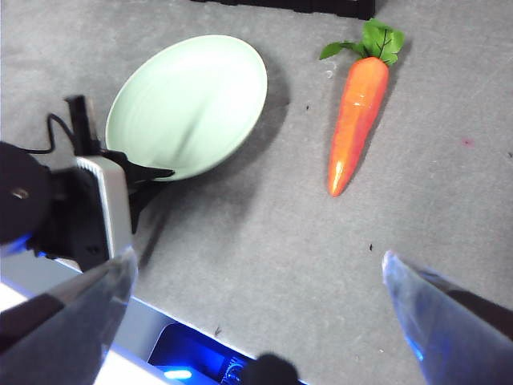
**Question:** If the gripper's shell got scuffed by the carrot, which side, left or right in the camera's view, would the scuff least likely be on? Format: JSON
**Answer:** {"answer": "left"}

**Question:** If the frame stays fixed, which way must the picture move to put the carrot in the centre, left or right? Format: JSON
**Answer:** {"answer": "left"}

